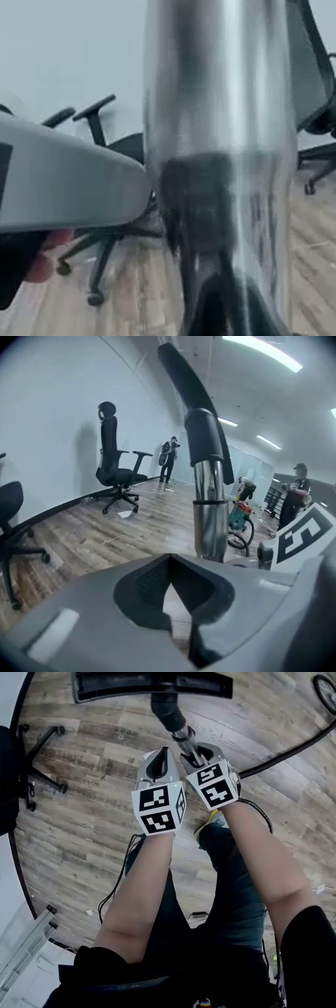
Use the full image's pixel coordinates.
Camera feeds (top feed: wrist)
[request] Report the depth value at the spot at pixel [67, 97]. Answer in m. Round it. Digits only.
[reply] 1.27
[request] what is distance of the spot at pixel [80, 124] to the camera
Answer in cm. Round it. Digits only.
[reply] 130
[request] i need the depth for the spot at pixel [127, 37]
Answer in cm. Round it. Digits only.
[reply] 123
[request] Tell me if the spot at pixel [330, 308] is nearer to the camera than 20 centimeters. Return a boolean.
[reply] false
